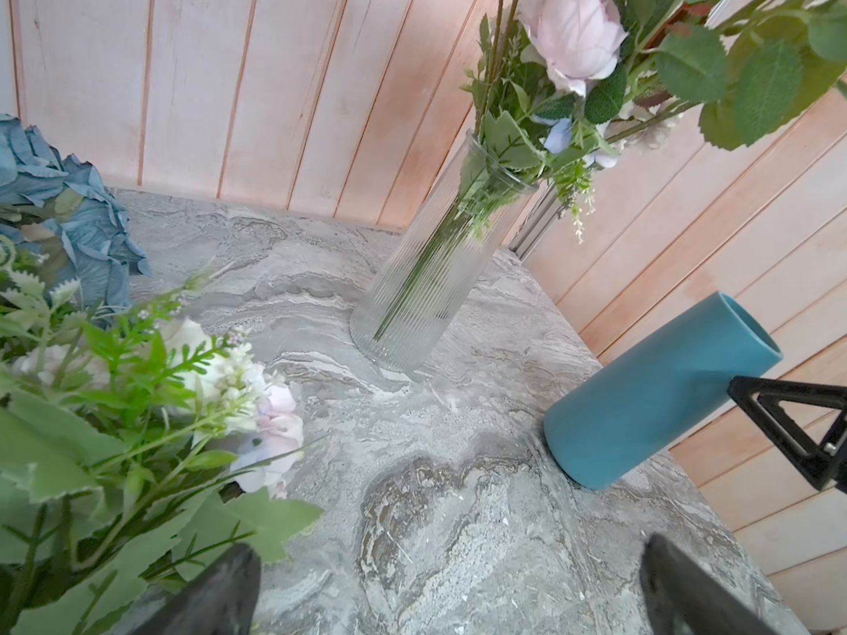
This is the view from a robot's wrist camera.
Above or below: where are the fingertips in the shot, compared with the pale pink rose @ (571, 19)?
In the shot, the fingertips are below the pale pink rose @ (571, 19).

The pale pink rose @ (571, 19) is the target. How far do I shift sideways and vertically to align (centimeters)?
Adjust 6.6 cm to the right and 13.3 cm up.

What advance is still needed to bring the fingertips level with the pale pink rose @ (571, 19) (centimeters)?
Still 17.9 cm.

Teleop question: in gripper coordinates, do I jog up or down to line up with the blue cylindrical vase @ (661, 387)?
To aim directly at the blue cylindrical vase @ (661, 387), the end effector must shift, in its own frame, down.

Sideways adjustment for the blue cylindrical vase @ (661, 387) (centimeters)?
19.6 cm to the right, more or less.

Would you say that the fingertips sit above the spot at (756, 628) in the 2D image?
Yes.

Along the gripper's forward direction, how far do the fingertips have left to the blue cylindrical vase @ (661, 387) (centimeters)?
About 22.9 cm, forward only.

